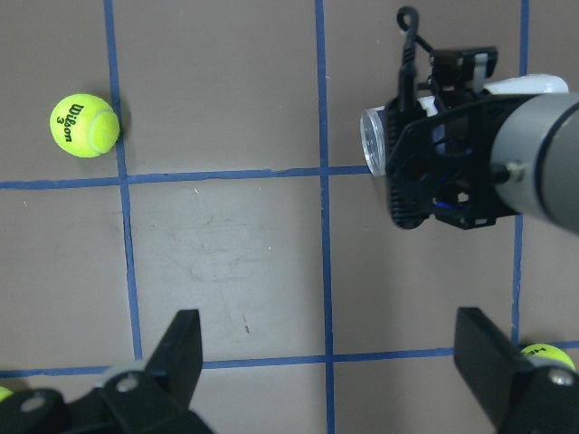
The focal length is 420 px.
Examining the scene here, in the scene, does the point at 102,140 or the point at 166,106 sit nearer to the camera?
the point at 102,140

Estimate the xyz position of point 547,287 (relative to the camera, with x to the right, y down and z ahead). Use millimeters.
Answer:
(320, 89, 525)

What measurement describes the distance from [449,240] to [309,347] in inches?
8.59

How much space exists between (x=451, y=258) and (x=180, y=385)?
466 millimetres

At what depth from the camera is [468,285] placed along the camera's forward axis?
1.712ft

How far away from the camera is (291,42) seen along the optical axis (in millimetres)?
495

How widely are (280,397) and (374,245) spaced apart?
225 mm

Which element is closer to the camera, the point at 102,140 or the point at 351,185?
the point at 102,140

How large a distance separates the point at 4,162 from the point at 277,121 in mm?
329

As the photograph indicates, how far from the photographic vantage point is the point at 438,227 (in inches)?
20.36

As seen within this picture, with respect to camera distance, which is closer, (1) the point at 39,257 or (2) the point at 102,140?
(2) the point at 102,140

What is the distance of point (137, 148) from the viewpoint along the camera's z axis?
500mm

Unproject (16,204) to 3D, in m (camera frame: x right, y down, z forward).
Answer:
(-0.332, -0.014, 0.500)

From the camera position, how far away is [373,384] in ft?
1.733

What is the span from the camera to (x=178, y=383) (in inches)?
4.37

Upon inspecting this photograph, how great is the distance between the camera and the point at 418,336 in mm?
524

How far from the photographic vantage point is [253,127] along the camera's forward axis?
0.502 m

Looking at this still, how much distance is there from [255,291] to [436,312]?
0.227 meters

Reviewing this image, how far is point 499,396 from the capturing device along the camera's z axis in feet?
0.366

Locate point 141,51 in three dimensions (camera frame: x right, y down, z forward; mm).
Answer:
(-179, -193, 492)

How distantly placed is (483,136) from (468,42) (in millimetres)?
314
